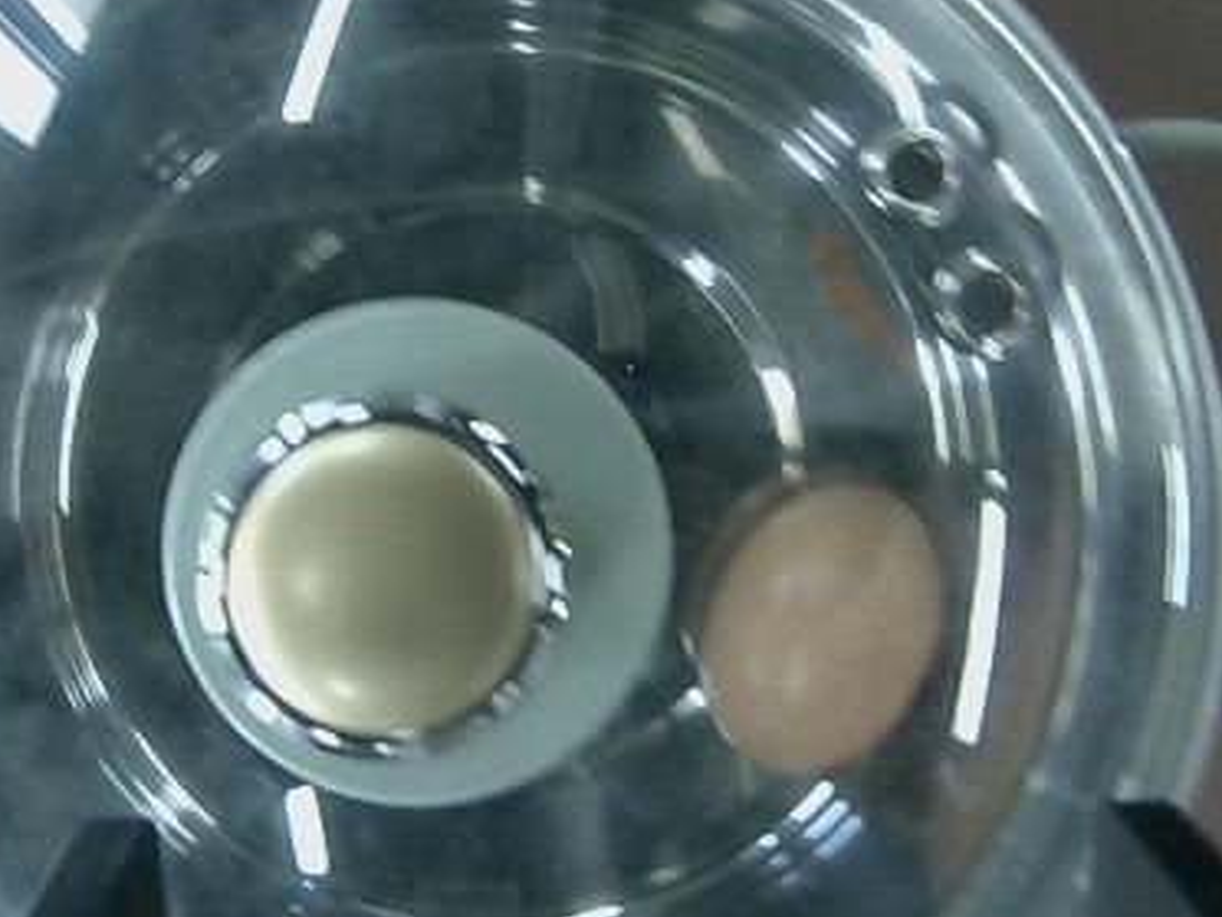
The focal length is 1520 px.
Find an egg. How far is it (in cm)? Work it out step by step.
Position in the image: (826, 612)
Edge pixels: (819, 488), (819, 770)
Apparent size = 770 - 488 = 282 px
Actual size ≈ 5.4 cm
Distance from the camera = focal length * actual size / apparent size = 1520 * 5.4 / 282 = 29.1 cm
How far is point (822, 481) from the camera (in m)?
0.305
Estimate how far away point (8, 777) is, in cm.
28.0
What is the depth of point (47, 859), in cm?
27.7
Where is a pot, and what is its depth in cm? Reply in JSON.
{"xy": [468, 359], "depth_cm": 21.2}
